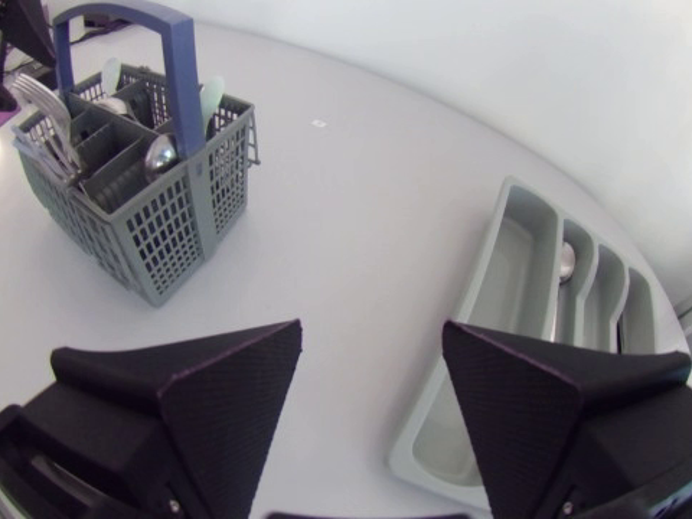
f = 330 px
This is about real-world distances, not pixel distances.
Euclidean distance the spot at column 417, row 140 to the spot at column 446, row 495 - 0.462m
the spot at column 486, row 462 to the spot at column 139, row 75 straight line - 0.396m
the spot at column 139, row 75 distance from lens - 0.251m
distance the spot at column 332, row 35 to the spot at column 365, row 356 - 0.658m
